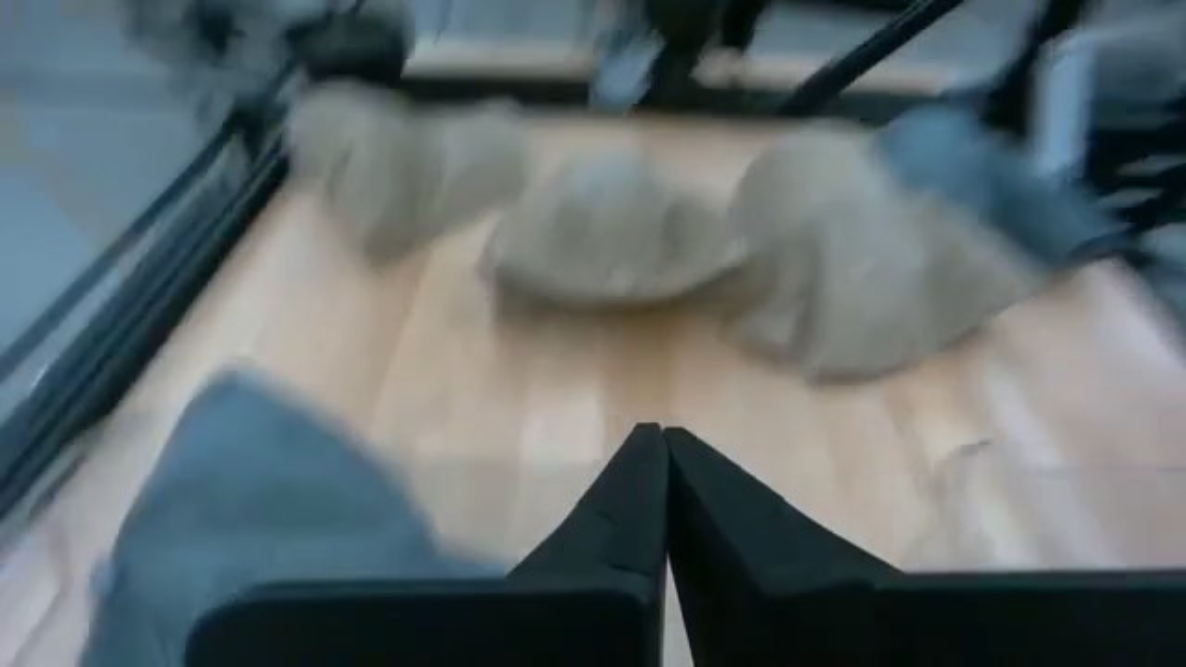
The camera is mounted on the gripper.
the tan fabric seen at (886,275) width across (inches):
7.6
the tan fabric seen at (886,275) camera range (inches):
15.3
